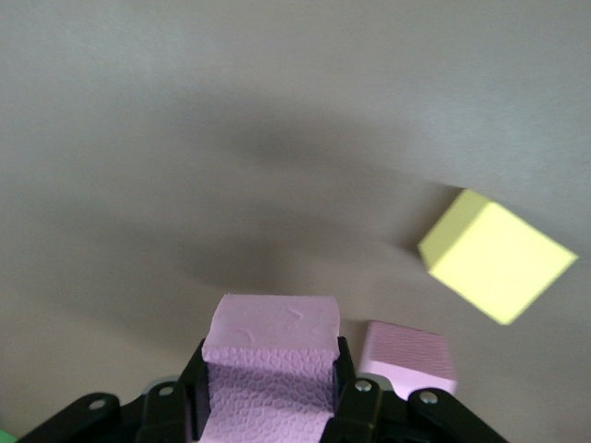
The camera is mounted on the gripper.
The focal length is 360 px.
Query: Tell me the distance from the viewpoint to the point at [433, 202].
Result: Around 11.1 inches
Query: In this picture, how far from the camera is the point at [56, 65]?
Result: Around 13.0 inches
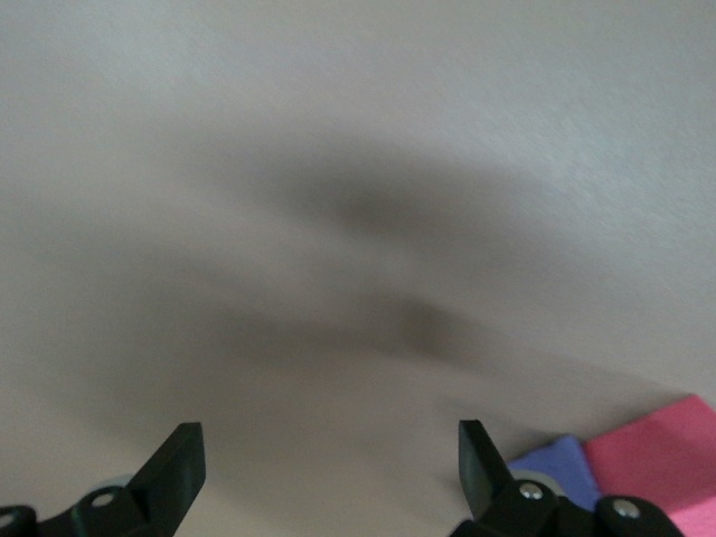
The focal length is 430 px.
Query: Tell me the distance from the viewpoint to the point at [581, 173].
Result: Around 7.9 inches
Query: In this picture, how far from the camera is the point at [561, 19]?
Result: Around 7.5 inches
